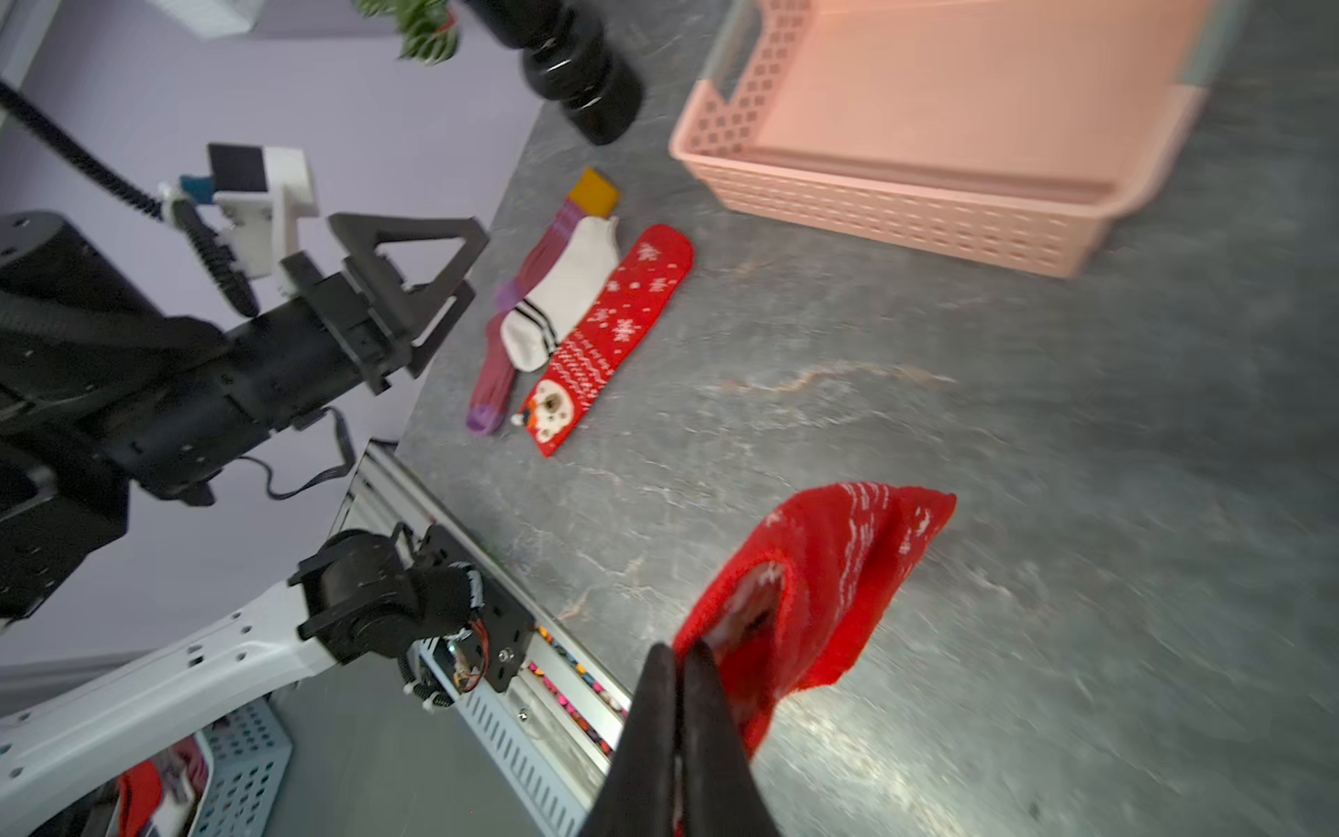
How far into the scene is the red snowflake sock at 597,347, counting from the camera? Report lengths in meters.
Roughly 0.467 meters
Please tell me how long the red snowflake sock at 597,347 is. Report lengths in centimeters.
Roughly 23.8 centimeters
